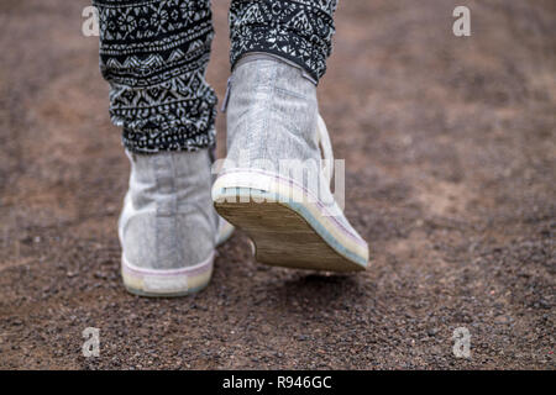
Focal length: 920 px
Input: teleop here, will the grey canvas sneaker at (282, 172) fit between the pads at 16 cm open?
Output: yes
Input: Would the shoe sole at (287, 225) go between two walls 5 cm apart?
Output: no
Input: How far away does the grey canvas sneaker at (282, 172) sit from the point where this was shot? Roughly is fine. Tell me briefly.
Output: That's 84 cm.
